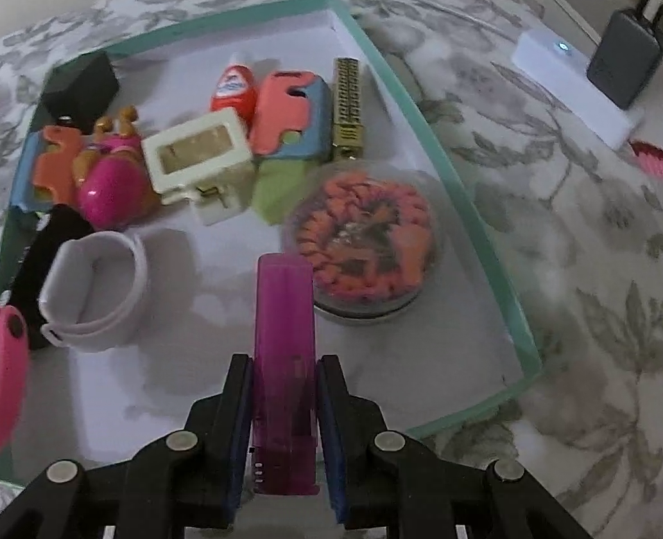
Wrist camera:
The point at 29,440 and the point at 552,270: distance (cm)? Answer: approx. 28 cm
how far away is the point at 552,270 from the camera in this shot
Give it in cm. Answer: approx. 19 cm
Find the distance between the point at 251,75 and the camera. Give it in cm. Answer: approx. 22 cm
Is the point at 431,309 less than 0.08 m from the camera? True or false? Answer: false
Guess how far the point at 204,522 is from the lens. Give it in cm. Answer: approx. 6 cm
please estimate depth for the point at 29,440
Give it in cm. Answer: approx. 14 cm
